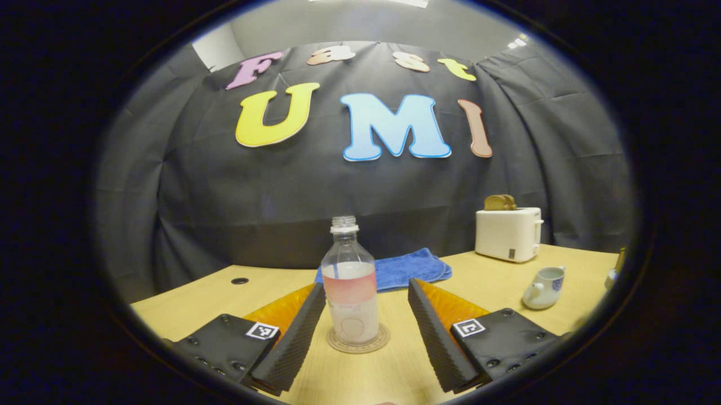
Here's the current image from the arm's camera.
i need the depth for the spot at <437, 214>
418 mm.
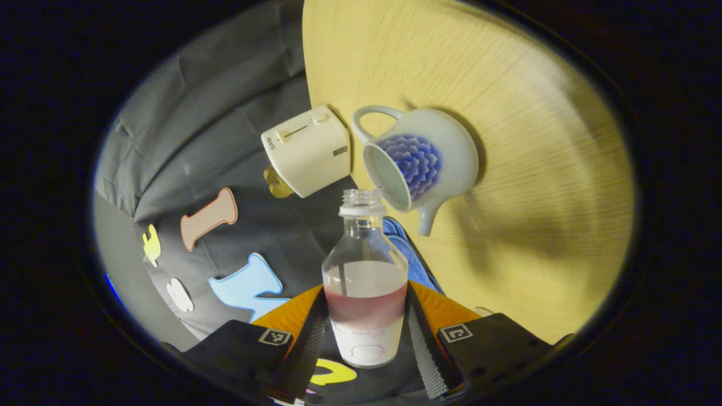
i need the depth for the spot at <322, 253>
519 mm.
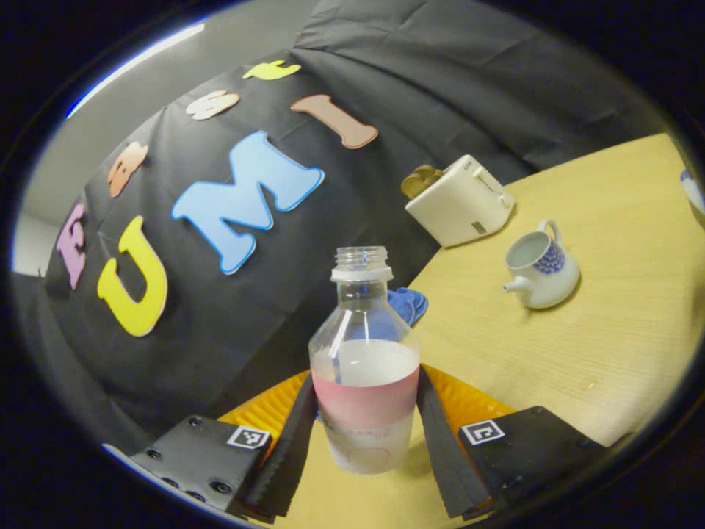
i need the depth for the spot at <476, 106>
434 mm.
